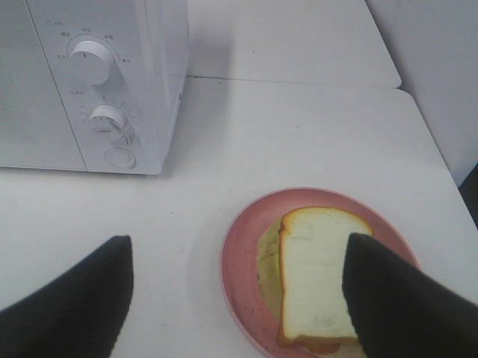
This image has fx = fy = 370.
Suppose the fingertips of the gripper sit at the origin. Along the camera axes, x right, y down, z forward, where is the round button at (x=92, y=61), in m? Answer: (-0.132, -0.124, 0.217)
